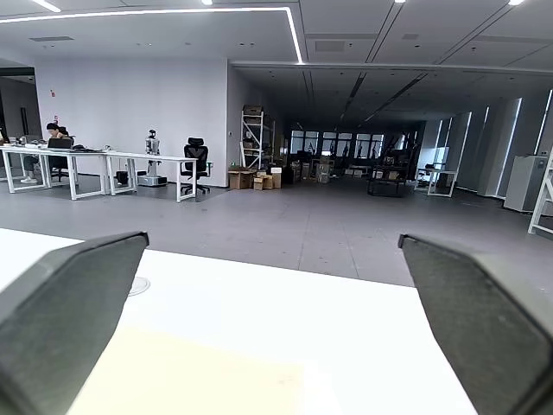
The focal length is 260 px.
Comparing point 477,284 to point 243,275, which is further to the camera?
point 243,275

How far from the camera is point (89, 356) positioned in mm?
68

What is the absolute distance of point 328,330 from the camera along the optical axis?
12.40 inches

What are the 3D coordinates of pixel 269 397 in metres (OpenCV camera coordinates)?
(-0.006, 0.151, 0.227)

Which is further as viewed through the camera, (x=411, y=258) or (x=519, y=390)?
(x=411, y=258)

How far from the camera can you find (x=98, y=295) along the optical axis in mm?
70

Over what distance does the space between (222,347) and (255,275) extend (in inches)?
6.62

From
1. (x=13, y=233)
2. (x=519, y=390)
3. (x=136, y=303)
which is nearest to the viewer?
(x=519, y=390)

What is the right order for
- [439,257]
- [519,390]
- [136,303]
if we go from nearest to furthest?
[519,390]
[439,257]
[136,303]

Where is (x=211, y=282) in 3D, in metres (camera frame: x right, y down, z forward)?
(-0.101, 0.093, 0.411)

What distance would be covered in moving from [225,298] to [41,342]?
1.079 ft

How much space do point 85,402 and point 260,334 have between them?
0.166 meters

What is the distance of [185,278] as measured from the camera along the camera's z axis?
0.419 meters

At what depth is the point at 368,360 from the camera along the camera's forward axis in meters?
0.273

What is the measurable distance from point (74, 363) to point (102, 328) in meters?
0.011

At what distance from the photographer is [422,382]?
0.246 m

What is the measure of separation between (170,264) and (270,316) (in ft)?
0.750

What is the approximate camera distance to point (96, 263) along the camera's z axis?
0.226ft

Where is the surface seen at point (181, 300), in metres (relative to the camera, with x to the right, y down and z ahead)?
(-0.130, 0.106, 0.360)

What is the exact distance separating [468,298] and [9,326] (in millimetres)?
96

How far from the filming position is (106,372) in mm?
243

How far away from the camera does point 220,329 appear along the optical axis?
30.7cm
